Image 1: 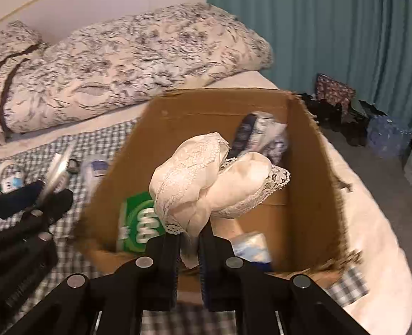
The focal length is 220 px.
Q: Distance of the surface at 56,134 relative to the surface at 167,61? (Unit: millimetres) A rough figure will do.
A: approximately 425 millimetres
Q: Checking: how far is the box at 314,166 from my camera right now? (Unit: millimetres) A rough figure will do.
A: approximately 229 millimetres
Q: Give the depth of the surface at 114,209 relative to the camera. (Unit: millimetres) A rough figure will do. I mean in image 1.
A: approximately 223 millimetres
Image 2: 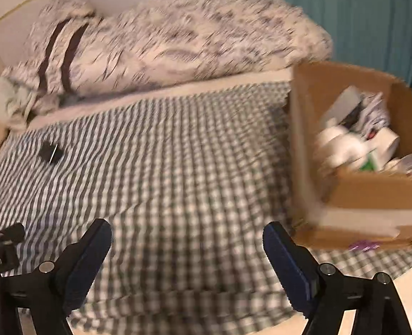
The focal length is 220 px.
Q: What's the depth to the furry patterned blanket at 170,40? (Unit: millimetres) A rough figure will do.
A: approximately 562 millimetres
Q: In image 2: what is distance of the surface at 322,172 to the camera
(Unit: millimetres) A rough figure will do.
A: approximately 167 millimetres
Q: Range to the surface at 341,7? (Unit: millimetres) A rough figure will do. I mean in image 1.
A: approximately 1131 millimetres
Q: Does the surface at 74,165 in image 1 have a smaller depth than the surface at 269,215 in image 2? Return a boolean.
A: false
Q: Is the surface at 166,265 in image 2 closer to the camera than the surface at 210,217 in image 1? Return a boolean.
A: false
